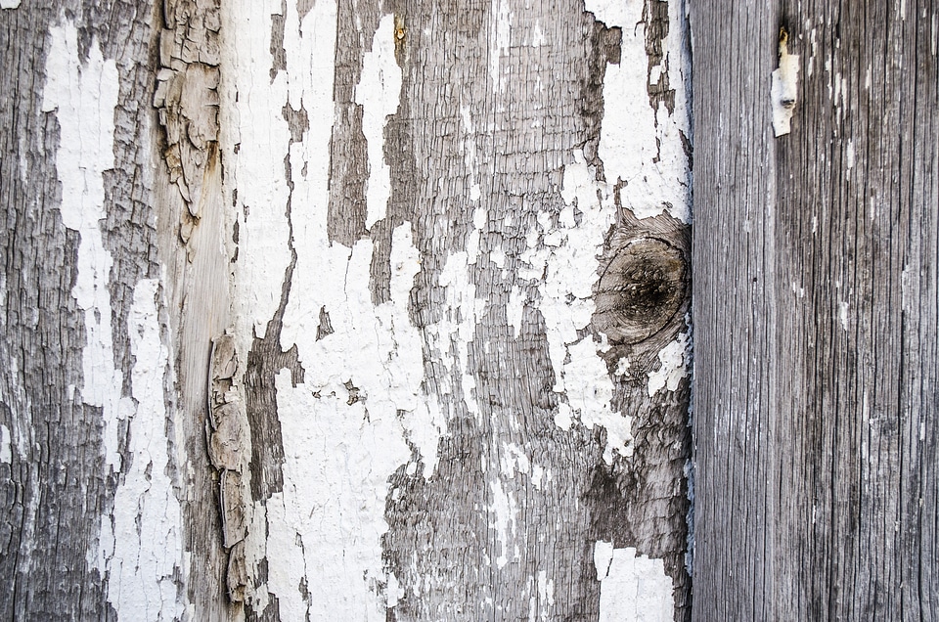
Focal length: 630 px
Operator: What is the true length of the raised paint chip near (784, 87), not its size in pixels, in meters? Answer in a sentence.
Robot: Tip to tip, the raised paint chip near (784, 87) measures about 0.033 meters.
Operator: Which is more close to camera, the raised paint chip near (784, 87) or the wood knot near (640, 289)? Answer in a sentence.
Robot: Out of the raised paint chip near (784, 87) and the wood knot near (640, 289), closest to the camera is the raised paint chip.
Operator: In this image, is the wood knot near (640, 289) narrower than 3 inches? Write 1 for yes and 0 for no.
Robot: 1
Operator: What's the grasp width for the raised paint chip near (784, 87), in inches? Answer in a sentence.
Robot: The width of the raised paint chip near (784, 87) is 0.3 inches.
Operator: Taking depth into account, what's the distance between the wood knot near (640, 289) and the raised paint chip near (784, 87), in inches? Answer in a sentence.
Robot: The raised paint chip near (784, 87) lies at a distance from the wood knot near (640, 289) of about 3.0 inches.
